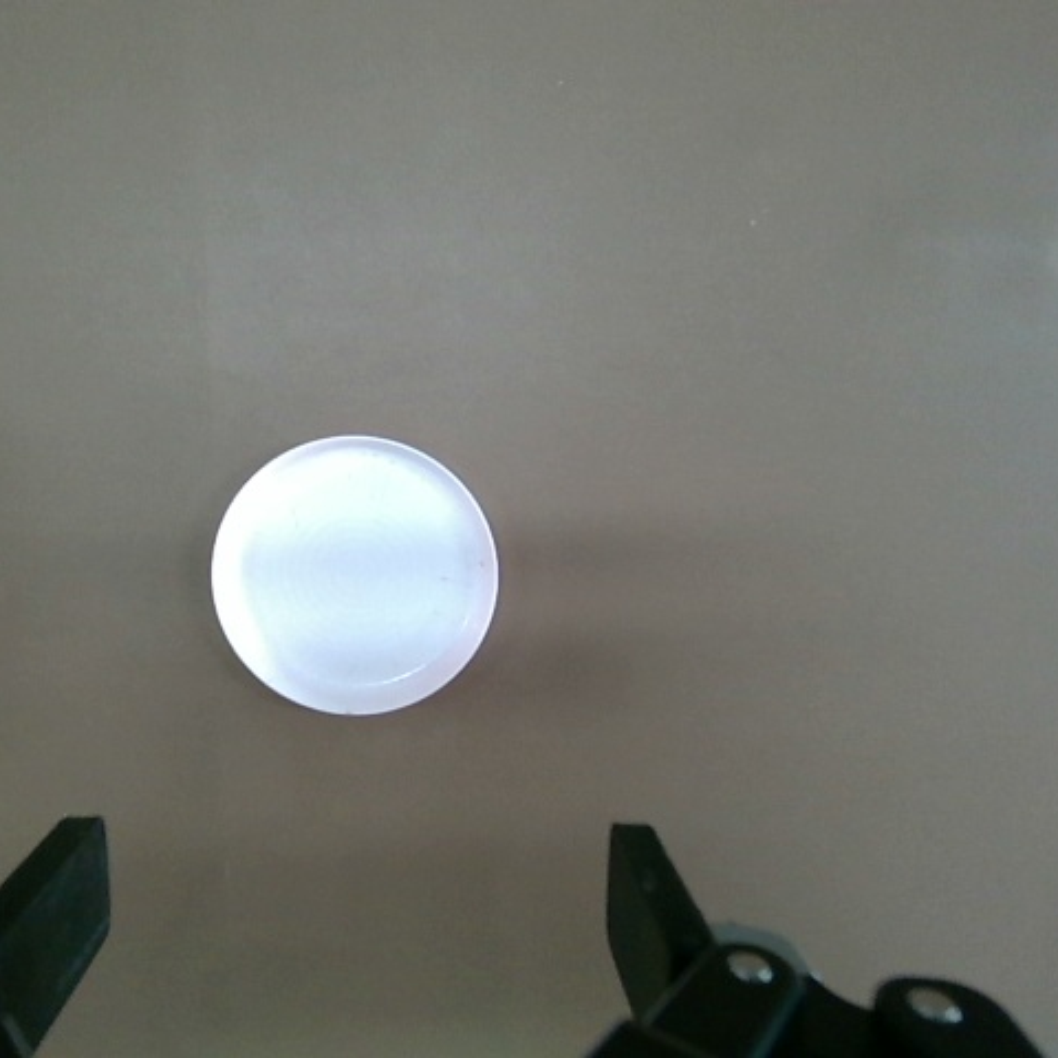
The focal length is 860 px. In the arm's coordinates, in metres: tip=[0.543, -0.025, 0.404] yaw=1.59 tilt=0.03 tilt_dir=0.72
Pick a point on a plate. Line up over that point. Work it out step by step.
Plate: at (353, 549)
Where the gripper would land: (391, 539)
Error right in the picture ~ -0.025 m
Error up in the picture ~ -0.007 m
Picture right, in the arm's axes = (cos(yaw), sin(yaw)) = (cos(1.59), sin(1.59)) = (-0.019, 1.000)
Picture up, in the arm's axes = (-sin(yaw), cos(yaw)) = (-1.000, -0.019)
Move = error right * picture right + error up * picture up = -0.025 * (-0.019, 1.000) + (-0.007) * (-1.000, -0.019) = (0.007, -0.025) m
New position = tip + move = (0.543, -0.025) + (0.007, -0.025) = (0.550, -0.050) m
Distance to move = sqrt(0.007**2 + (-0.025)**2) = 0.026 m
Lined up before moving (within 0.02 m)? 0.026 >= 0.02, so no
